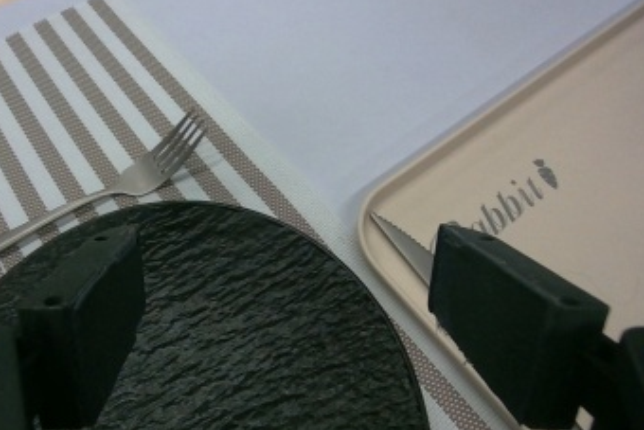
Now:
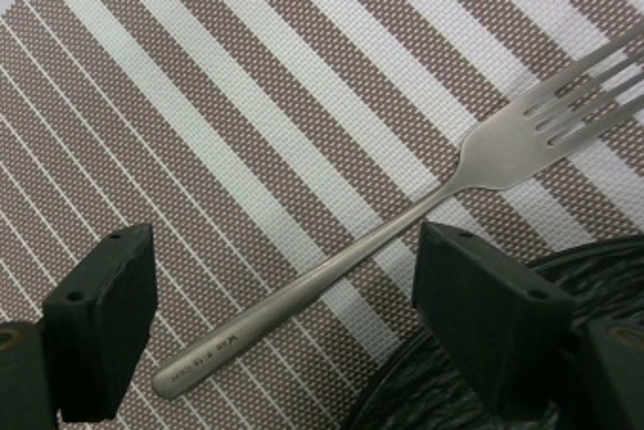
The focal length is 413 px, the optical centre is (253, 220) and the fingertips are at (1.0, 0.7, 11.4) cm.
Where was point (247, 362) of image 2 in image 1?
out of view
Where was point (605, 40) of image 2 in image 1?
[183, 113]
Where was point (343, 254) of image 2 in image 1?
[40, 219]
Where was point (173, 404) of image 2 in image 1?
out of view
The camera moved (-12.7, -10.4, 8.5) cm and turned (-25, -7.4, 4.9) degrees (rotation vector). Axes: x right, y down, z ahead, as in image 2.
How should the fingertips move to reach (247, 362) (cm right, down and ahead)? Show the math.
Match in image 1: out of view, so can't triangulate
Depth ≈ 14.8 cm
Right of the camera = (x − centre x) × depth / focal length = (247 − 253) × 14.8 / 413 = -0.2 cm
Down from the camera = (y − centre y) × depth / focal length = (362 − 220) × 14.8 / 413 = 5.1 cm
From the fingertips = (right, down, depth) − fingertips = (-0.2, 5.1, 14.8) − (1.0, 0.7, 11.4) = (-1.2, 4.4, 3.4) cm
Would the fingertips close on that exact spot? no
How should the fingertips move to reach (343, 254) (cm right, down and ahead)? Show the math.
Match in image 1: (40, 219)
Lens distortion: small
Without the rotation = (40, 219) rotated by (25, 7.4, -4.9) degrees = (81, 50)
Shift in x = 81 − 343 = -262 px
Pixels from centre = 81 − 253 = -172 px
Depth = (focal length × move right − pixels from centre × move ahead) / shift = (413 × (-12.7) − (-172) × 8.5) / (-262) = (-5245.1 − (-1462)) / (-262) = -3783.1 / (-262) = 14.4 cm
Right of the camera = (x − centre x) × depth / focal length = (343 − 253) × 14.4 / 413 = 3.1 cm
Down from the camera = (y − centre y) × depth / focal length = (254 − 220) × 14.4 / 413 = 1.2 cm
From the fingertips = (right, down, depth) − fingertips = (3.1, 1.2, 14.4) − (1.0, 0.7, 11.4) = (2.1, 0.5, 3.0) cm
Would the fingertips close on that exact spot? no
